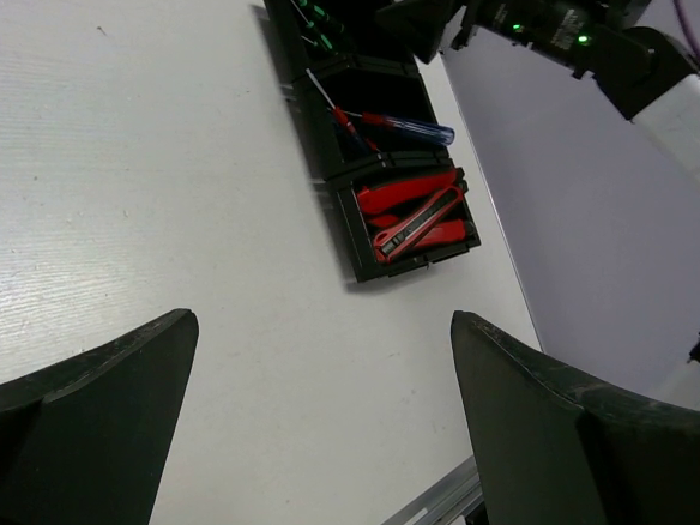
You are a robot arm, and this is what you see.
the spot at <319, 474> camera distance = 447 mm.
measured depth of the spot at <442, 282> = 659 mm.
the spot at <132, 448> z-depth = 105 mm.
